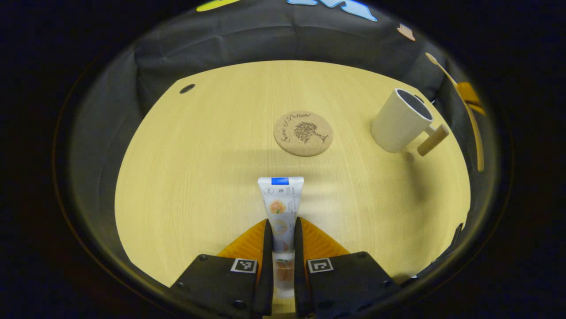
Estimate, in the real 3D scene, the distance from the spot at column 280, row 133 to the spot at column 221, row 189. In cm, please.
13.4 cm

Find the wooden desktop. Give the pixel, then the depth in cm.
column 199, row 168, 19.8 cm

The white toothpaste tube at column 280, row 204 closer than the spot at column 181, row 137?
yes

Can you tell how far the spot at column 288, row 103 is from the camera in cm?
26.8 cm

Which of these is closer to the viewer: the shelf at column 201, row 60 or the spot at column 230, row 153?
There isn't a shelf in this view.

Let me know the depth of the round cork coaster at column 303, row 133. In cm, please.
22.6 cm

